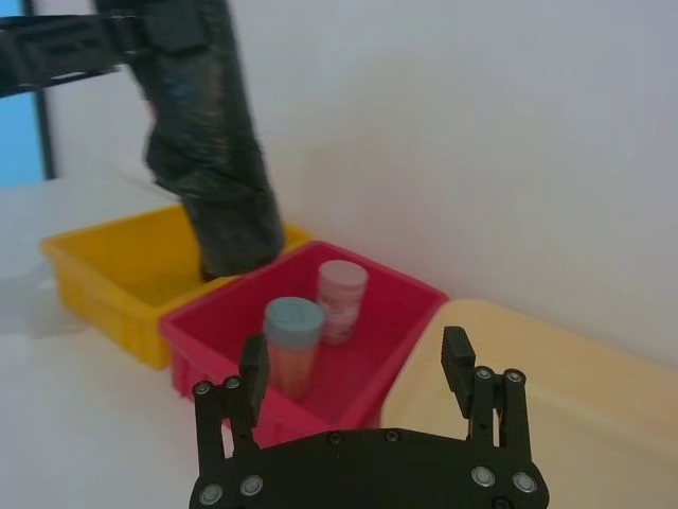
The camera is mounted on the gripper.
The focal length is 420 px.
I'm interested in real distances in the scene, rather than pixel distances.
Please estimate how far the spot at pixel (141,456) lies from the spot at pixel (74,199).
approximately 0.485 metres
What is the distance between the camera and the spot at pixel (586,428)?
approximately 0.389 metres
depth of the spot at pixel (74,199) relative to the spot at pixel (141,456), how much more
approximately 0.336 metres
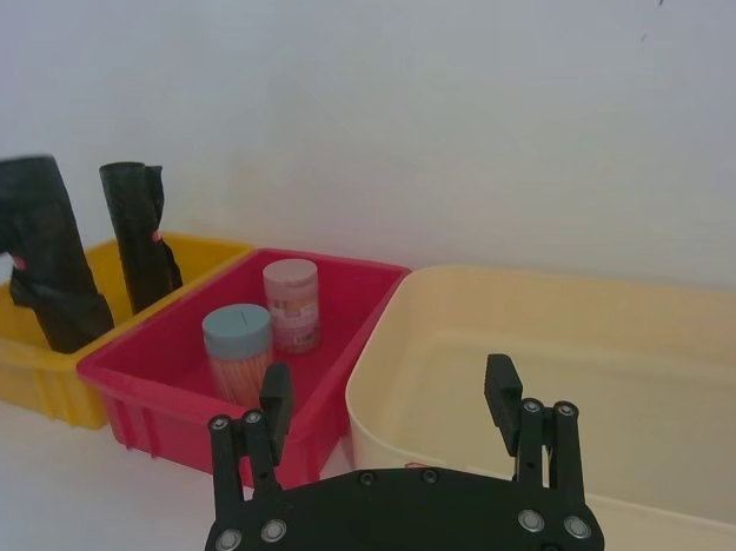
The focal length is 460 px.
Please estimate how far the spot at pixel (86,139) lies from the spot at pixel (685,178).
approximately 0.680 metres
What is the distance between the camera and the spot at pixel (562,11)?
approximately 0.360 metres
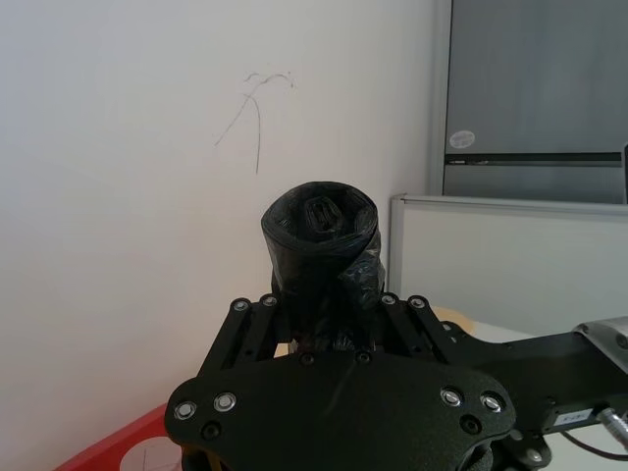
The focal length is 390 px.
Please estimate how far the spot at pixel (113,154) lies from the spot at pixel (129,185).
approximately 0.035 metres
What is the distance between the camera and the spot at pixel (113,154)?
approximately 0.368 metres
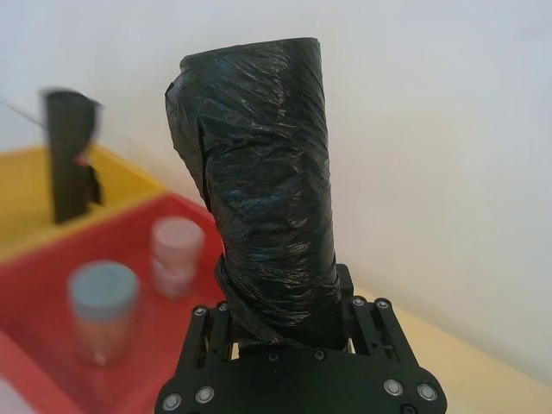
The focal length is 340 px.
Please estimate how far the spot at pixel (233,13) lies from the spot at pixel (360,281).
approximately 0.335 metres
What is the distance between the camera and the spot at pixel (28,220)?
approximately 0.407 metres
